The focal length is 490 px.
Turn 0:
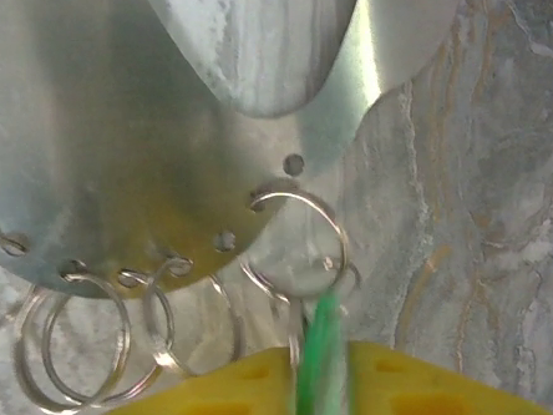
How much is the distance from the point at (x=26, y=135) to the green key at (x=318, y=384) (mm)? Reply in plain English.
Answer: The distance of the point at (x=26, y=135) from the green key at (x=318, y=384) is about 75 millimeters.
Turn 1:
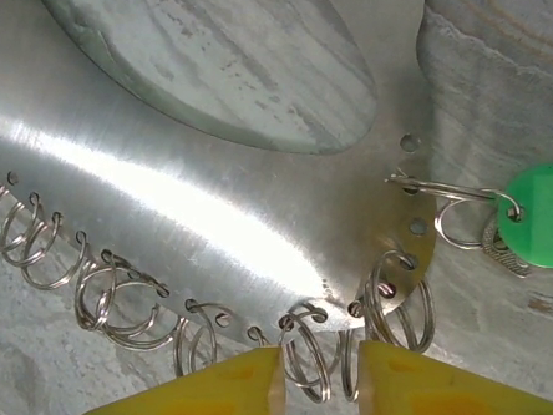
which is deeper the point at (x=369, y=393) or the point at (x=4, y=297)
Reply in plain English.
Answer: Between the point at (x=369, y=393) and the point at (x=4, y=297), the more distant from the lens is the point at (x=4, y=297).
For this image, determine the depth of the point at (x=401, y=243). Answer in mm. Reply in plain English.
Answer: In camera coordinates, the point at (x=401, y=243) has a depth of 115 millimeters.
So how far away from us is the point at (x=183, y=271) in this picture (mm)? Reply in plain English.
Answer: Judging by eye, the point at (x=183, y=271) is 141 millimeters from the camera.
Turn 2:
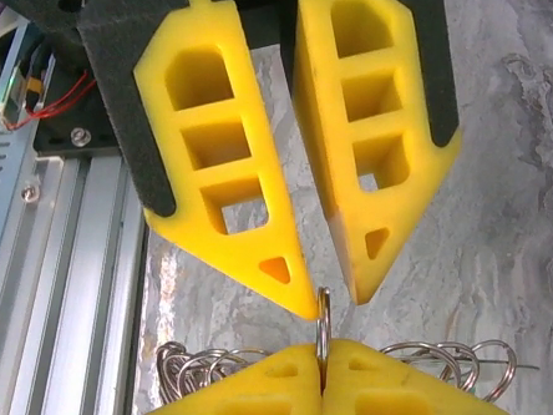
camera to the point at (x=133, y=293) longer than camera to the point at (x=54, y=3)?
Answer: Yes
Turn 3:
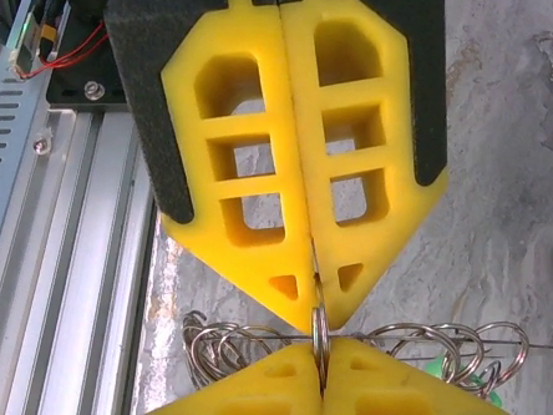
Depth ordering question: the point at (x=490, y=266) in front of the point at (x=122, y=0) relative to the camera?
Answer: No
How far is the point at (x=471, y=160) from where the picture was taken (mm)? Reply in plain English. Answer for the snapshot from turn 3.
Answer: The point at (x=471, y=160) is at a depth of 309 millimeters.
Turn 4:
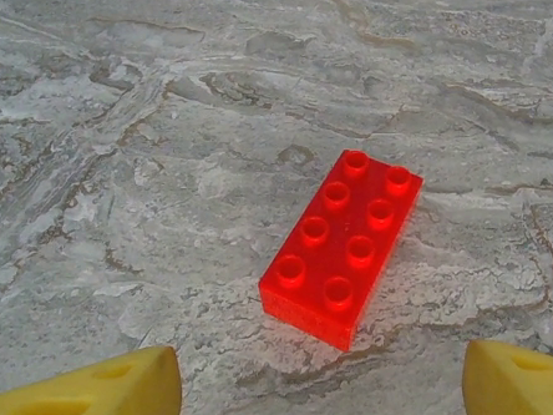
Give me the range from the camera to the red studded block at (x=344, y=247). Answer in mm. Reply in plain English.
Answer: The image puts the red studded block at (x=344, y=247) at a depth of 155 millimeters.
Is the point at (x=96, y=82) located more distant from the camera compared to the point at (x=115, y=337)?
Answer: Yes
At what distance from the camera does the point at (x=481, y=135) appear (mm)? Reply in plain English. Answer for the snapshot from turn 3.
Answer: Judging by eye, the point at (x=481, y=135) is 315 millimeters from the camera.
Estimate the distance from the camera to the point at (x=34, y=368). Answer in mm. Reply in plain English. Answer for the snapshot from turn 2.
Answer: The depth of the point at (x=34, y=368) is 292 millimeters.
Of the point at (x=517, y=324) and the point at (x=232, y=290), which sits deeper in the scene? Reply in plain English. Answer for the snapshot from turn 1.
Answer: Comparing how far the point at (x=517, y=324) and the point at (x=232, y=290) are from the camera, the farther is the point at (x=232, y=290).
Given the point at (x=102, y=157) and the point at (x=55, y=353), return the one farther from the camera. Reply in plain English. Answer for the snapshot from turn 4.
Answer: Of the point at (x=102, y=157) and the point at (x=55, y=353), the one with the larger depth is the point at (x=102, y=157).
